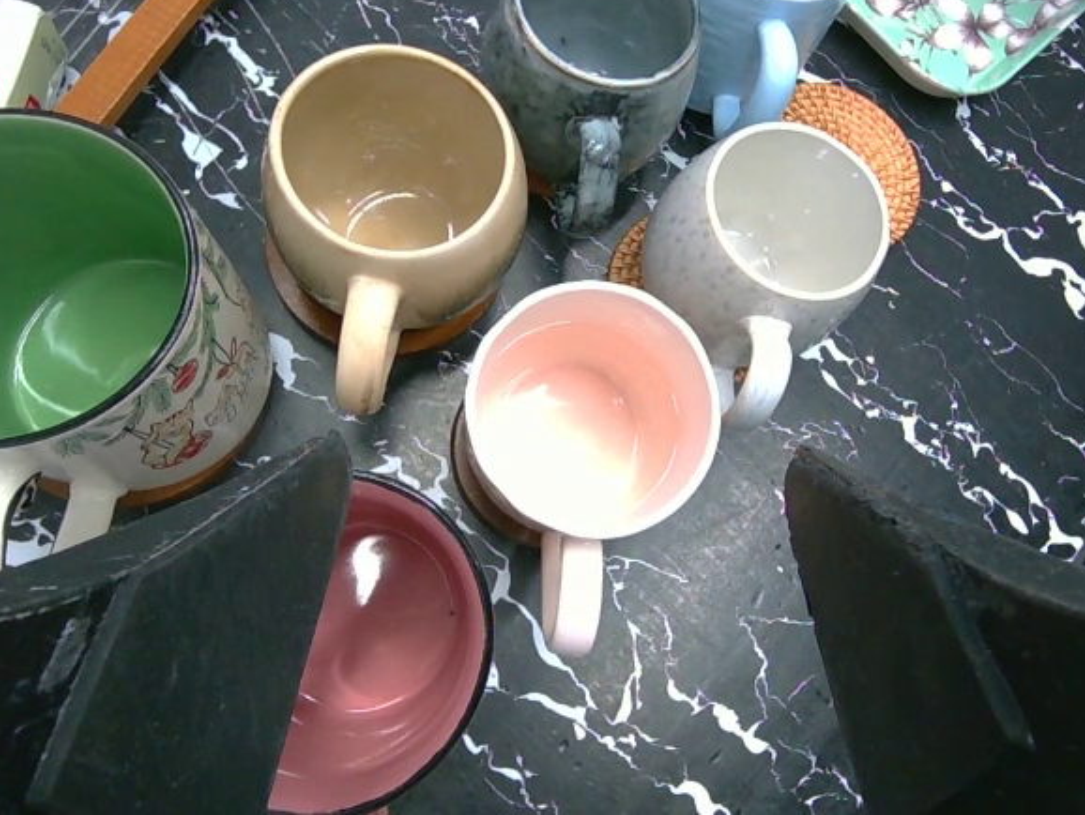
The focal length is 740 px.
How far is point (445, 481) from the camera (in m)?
0.328
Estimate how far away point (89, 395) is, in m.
0.294
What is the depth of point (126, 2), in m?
0.359
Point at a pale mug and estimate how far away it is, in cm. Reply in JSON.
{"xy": [766, 241], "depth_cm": 34.5}
